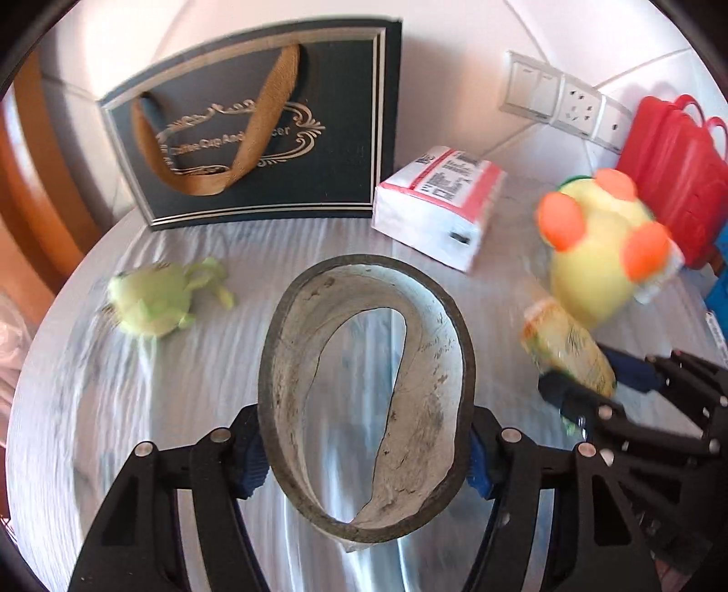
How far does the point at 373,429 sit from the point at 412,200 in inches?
5.80

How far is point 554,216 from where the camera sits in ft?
0.497

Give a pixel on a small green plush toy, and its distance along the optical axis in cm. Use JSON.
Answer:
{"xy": [155, 296], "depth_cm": 13.9}

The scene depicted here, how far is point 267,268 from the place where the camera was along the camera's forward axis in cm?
20.9

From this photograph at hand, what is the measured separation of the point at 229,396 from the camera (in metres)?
0.149

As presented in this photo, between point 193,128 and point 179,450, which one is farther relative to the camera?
point 193,128

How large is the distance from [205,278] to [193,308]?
0.086 ft

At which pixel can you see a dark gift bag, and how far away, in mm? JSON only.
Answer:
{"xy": [254, 137], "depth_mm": 160}

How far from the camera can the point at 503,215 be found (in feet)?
0.837

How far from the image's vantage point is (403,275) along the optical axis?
0.105 meters

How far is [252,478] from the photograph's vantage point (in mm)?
69

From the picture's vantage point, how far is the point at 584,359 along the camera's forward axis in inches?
4.51

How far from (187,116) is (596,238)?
1.019 feet

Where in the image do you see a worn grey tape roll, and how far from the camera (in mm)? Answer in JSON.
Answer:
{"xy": [365, 386], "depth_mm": 155}

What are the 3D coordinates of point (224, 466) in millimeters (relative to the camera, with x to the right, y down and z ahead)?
(-40, 45, 64)

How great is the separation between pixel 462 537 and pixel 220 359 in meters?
0.179

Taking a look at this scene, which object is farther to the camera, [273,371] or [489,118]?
[489,118]

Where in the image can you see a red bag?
(673,169)

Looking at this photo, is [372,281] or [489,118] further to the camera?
[489,118]

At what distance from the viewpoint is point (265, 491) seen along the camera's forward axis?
11.8 cm

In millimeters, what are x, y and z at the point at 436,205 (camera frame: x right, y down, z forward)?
(49, -69, 173)
